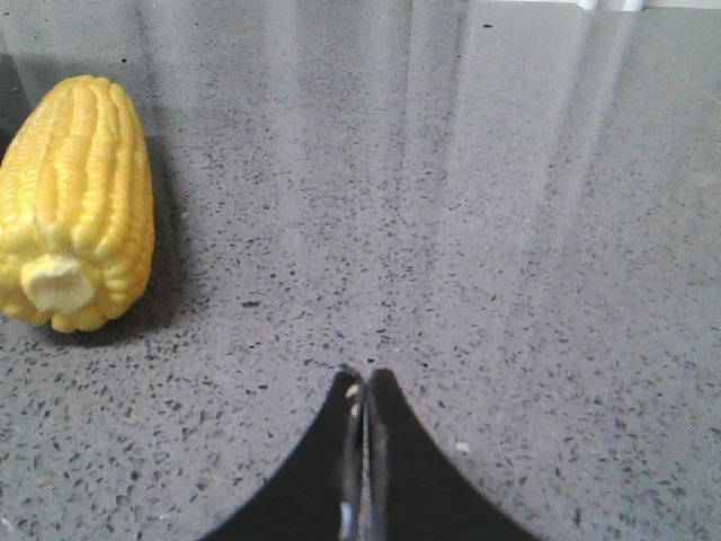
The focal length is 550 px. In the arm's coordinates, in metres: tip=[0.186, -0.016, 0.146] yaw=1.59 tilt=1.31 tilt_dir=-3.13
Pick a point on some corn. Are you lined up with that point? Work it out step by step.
Corn: pixel (77, 203)
Spot straight below the gripper: (366, 512)
Gap right in the image ≈ -0.086 m
Gap up in the image ≈ 0.071 m
Image right, in the arm's axes = (cos(yaw), sin(yaw)) = (cos(1.59), sin(1.59)) = (-0.019, 1.000)
Image up, in the arm's axes = (-sin(yaw), cos(yaw)) = (-1.000, -0.019)
Move = gap right * image right + gap up * image up = -0.086 * (-0.019, 1.000) + 0.071 * (-1.000, -0.019) = (-0.069, -0.087) m
New position = tip + move = (0.186, -0.016) + (-0.069, -0.087) = (0.117, -0.103) m
Distance to move = sqrt((-0.069)^2 + (-0.087)^2) = 0.111 m
Lined up (within 0.02 m)? 0.111 >= 0.02, so no
